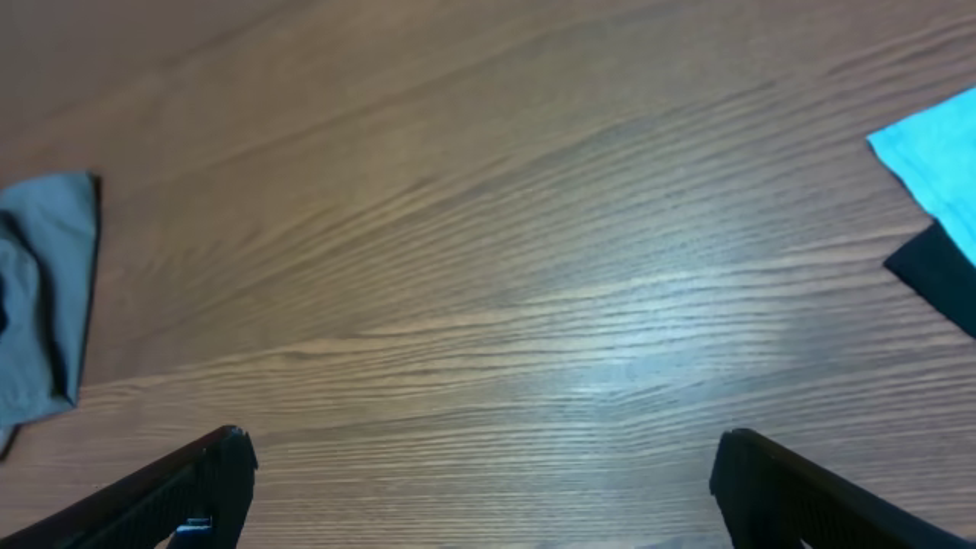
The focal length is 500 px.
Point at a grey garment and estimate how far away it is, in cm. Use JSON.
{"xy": [46, 290], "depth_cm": 53.1}
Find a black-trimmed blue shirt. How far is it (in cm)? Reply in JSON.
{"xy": [938, 153], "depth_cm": 29.3}
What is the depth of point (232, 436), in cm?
8.9
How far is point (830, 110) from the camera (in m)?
0.321
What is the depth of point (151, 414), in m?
0.475
